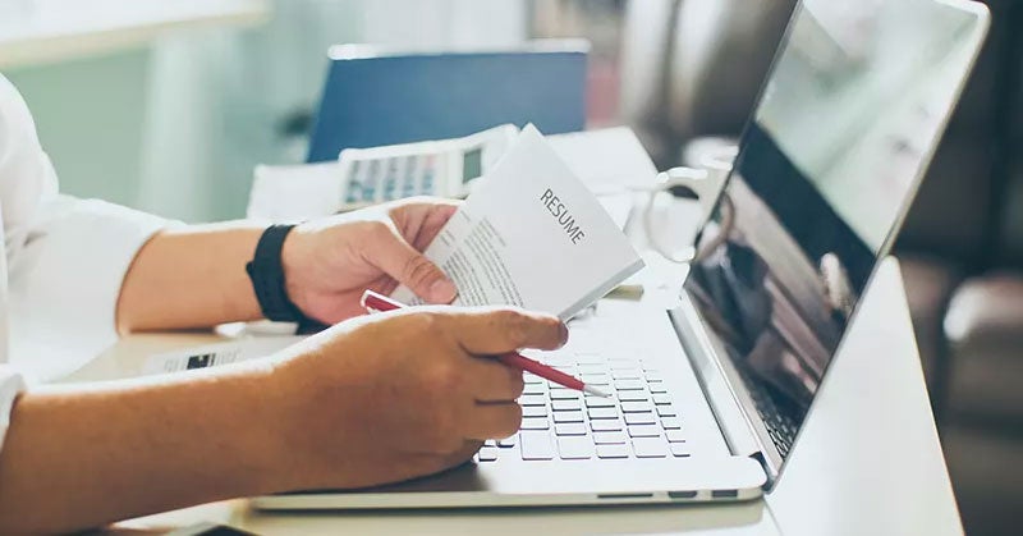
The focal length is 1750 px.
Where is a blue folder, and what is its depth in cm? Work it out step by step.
Location: (445, 95)
Edge pixels: (320, 108), (583, 82)
Apparent size = sqrt((583 - 320)^2 + (108 - 82)^2) = 264 px
True size ≈ 25.3 cm
Depth = focal length * true size / apparent size = 1750 * 25.3 / 264 = 167.7 cm
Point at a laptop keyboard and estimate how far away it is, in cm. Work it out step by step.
Location: (593, 416)
Edge pixels: (486, 441), (675, 408)
Apparent size = sqrt((675 - 486)^2 + (441 - 408)^2) = 192 px
True size ≈ 11.1 cm
Depth = focal length * true size / apparent size = 1750 * 11.1 / 192 = 101.2 cm
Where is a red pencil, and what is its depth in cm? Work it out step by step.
Location: (508, 357)
Edge pixels: (362, 296), (608, 395)
Apparent size = sqrt((608 - 362)^2 + (395 - 296)^2) = 265 px
True size ≈ 14.3 cm
Depth = focal length * true size / apparent size = 1750 * 14.3 / 265 = 94.4 cm
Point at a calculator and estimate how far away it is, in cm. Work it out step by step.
Location: (420, 168)
Edge pixels: (340, 186), (517, 134)
Apparent size = sqrt((517 - 340)^2 + (186 - 134)^2) = 184 px
True size ≈ 14.8 cm
Depth = focal length * true size / apparent size = 1750 * 14.8 / 184 = 140.8 cm
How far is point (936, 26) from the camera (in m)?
0.977
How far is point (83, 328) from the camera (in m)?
1.183
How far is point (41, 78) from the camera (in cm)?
190.5
